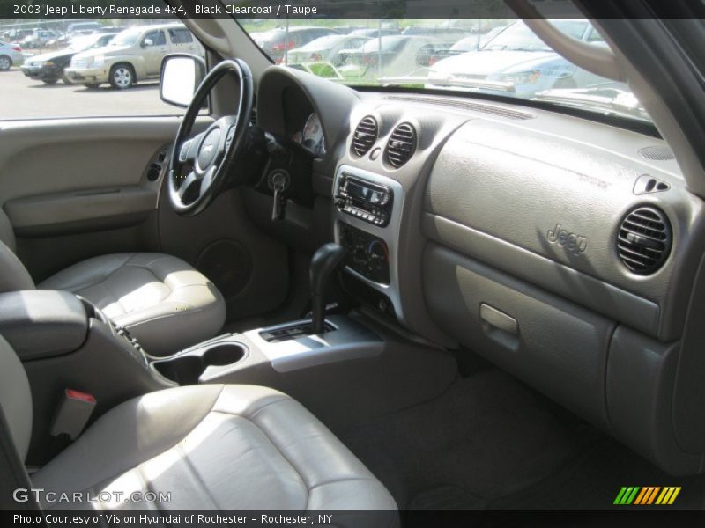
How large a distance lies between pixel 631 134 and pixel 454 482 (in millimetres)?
1078

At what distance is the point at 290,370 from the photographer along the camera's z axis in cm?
203

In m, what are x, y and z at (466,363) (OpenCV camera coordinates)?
(0.37, 0.32, 2.30)

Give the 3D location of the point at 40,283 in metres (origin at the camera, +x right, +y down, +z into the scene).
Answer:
(-1.15, 0.07, 2.65)

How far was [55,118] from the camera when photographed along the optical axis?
113 inches

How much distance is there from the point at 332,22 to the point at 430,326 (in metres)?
1.19

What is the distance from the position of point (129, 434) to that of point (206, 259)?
156 centimetres

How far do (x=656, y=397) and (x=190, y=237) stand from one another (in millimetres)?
2045

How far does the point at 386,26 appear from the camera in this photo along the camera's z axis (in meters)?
2.43

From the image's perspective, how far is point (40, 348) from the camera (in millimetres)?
1547

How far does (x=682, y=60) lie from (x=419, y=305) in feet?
3.72

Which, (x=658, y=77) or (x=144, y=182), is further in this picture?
(x=144, y=182)

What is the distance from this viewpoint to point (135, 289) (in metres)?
2.46

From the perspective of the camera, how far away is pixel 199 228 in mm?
2957

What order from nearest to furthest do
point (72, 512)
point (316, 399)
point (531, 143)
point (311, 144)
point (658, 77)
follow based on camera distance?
1. point (658, 77)
2. point (72, 512)
3. point (531, 143)
4. point (316, 399)
5. point (311, 144)

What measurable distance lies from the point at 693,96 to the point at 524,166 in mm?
549

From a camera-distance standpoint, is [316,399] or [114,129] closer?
[316,399]

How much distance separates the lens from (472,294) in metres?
1.85

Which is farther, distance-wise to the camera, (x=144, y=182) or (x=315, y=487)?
(x=144, y=182)

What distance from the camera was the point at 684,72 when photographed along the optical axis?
1.10 meters

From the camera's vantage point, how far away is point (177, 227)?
2943 millimetres

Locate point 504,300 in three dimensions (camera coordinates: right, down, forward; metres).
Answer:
(0.37, 0.09, 1.75)

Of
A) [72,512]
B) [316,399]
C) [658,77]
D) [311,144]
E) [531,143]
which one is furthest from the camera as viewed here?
[311,144]
